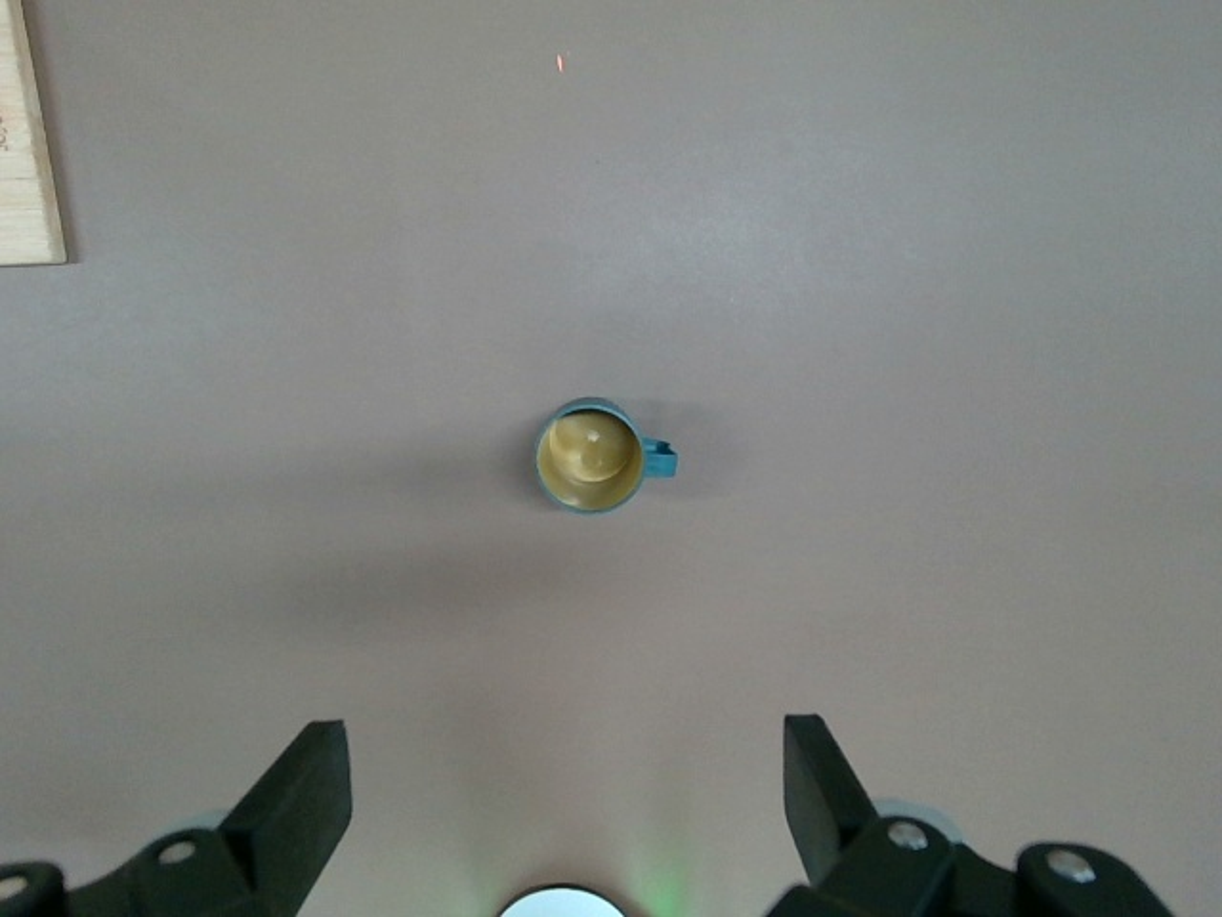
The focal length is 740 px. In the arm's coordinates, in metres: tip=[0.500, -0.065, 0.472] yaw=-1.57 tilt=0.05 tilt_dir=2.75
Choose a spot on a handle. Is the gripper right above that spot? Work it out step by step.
Handle: at (659, 457)
Going straight down, the gripper lands at: (607, 445)
Error right in the image: about 0.042 m
Error up in the image: about -0.006 m
Image right, in the arm's axes = (cos(yaw), sin(yaw)) = (cos(-1.57), sin(-1.57)) = (0.001, -1.000)
Image up, in the arm's axes = (-sin(yaw), cos(yaw)) = (1.000, 0.001)
Move = error right * image right + error up * image up = 0.042 * (0.001, -1.000) + (-0.006) * (1.000, 0.001) = (-0.006, -0.042) m
Target = tip + move = (0.500, -0.065) + (-0.006, -0.042) = (0.494, -0.107) m
Distance to move = sqrt((-0.006)^2 + (-0.042)^2) = 0.042 m
Lined up (within 0.02 m)? 0.042 >= 0.02, so no
